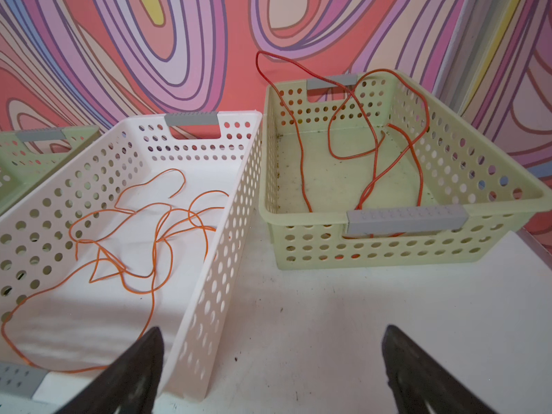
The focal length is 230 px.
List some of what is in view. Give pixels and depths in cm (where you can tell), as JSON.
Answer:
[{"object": "brown-red cable", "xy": [303, 179]}, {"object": "white basket", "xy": [219, 233], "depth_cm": 16.4}, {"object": "orange cable", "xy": [154, 273]}]

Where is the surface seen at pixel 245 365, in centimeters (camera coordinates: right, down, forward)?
(-2.4, 11.4, 17.9)

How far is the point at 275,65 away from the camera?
1.239ft

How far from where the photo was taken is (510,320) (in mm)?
191

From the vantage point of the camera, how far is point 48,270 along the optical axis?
0.234 meters

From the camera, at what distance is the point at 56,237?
9.48 inches

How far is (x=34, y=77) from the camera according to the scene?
0.378 metres

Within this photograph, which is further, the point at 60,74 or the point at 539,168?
the point at 60,74

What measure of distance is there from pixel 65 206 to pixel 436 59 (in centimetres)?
55.0

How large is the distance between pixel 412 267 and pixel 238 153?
254 mm

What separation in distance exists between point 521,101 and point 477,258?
0.224m

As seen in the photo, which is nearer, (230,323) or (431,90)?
(230,323)

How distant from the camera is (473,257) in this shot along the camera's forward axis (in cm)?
21.8

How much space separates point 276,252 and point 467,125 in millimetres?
228

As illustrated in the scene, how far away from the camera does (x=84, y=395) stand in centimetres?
6.2

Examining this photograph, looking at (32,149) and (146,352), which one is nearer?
(146,352)

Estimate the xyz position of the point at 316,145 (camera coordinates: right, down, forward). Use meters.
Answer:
(0.066, -0.096, 0.388)

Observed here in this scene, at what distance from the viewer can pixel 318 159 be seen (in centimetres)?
35.8
